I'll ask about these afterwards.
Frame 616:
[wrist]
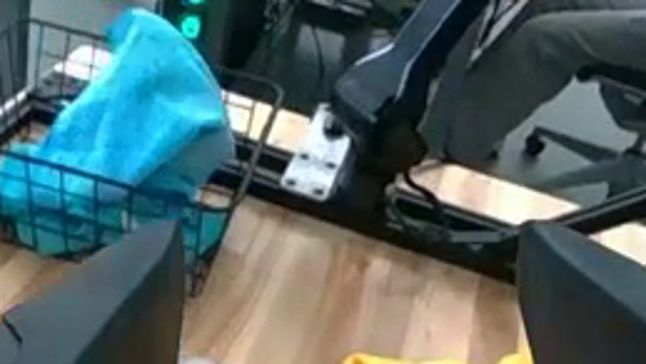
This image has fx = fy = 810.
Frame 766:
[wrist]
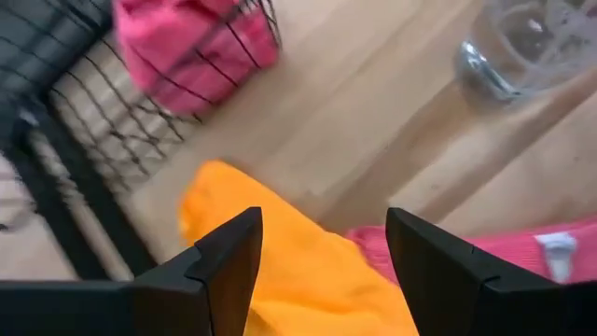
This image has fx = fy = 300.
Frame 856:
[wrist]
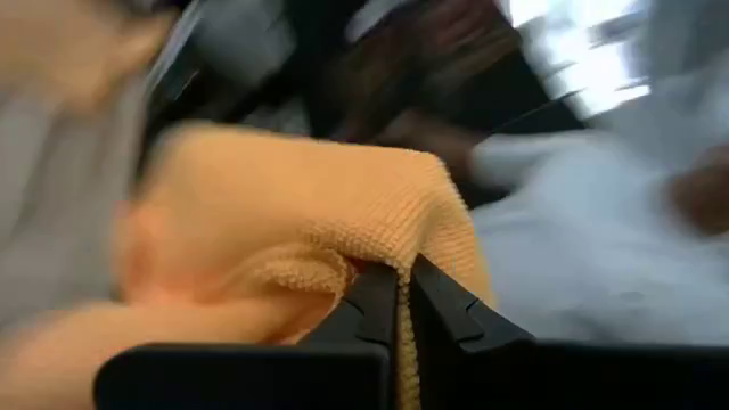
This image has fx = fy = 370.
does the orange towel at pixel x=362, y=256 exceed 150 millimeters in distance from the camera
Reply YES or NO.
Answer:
NO.
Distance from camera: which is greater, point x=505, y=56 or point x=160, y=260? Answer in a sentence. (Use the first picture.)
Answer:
The more distant is point x=505, y=56.
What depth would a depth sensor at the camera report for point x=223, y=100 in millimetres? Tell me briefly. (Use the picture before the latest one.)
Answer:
About 323 millimeters from the camera.
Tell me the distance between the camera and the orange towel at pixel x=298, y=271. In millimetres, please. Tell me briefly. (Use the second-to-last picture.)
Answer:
264 millimeters from the camera.
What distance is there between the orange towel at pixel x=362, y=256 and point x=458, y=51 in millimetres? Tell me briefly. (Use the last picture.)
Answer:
Looks like 2462 millimeters.
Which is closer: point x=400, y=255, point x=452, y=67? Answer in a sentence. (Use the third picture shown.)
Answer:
Point x=400, y=255 is closer.
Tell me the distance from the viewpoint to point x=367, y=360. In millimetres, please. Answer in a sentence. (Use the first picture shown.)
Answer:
I'd estimate 684 millimeters.
